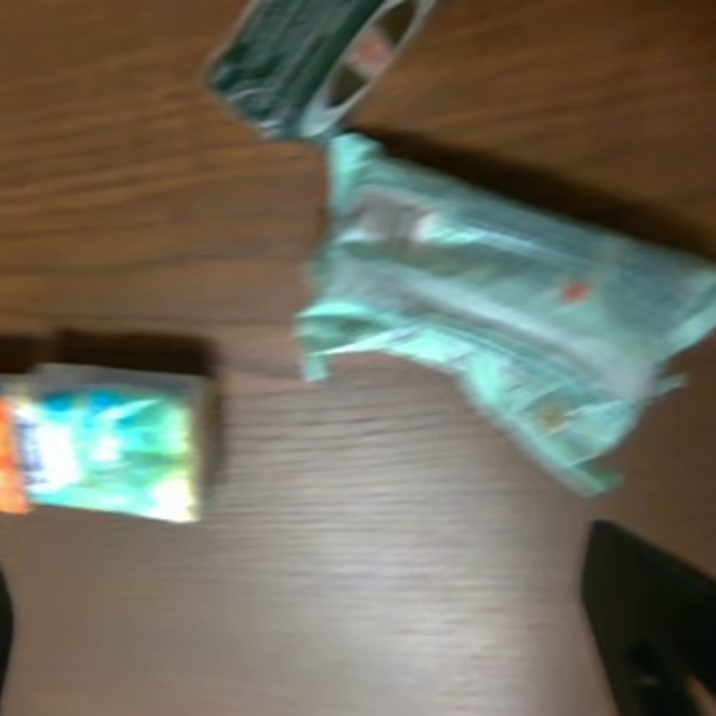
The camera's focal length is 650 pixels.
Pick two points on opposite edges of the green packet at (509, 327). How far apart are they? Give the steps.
True size ≈ 12.5 cm
Edges: (316, 259), (672, 385)
Apparent size = √((672 − 316)² + (385 − 259)²) = 378 px
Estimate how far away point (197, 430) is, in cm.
24.2
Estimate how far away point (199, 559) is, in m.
0.28
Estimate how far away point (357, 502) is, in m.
0.25
